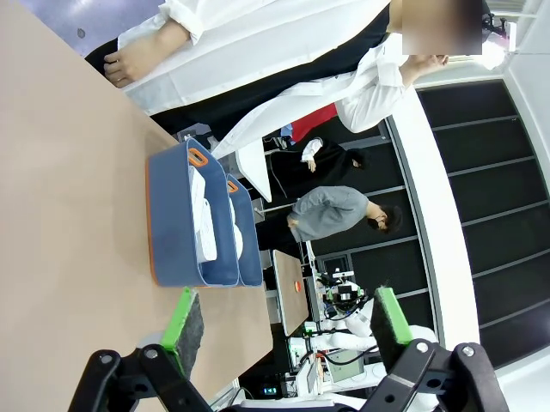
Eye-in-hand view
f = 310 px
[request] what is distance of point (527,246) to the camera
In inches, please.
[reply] 126.6 inches
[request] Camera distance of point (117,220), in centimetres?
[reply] 44.2 centimetres
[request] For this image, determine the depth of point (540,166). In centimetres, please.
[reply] 331.9 centimetres
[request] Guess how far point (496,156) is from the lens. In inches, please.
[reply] 139.6 inches
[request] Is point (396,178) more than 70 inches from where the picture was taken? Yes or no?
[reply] yes
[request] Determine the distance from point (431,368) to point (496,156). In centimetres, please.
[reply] 467.9 centimetres
